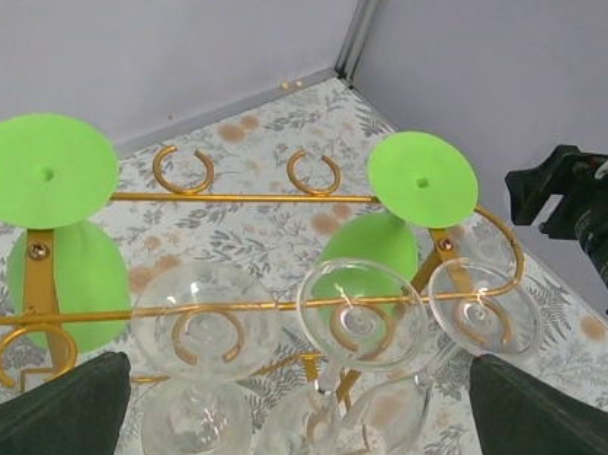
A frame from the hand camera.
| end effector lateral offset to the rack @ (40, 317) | Left 12 cm |
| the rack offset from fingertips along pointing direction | 7 cm |
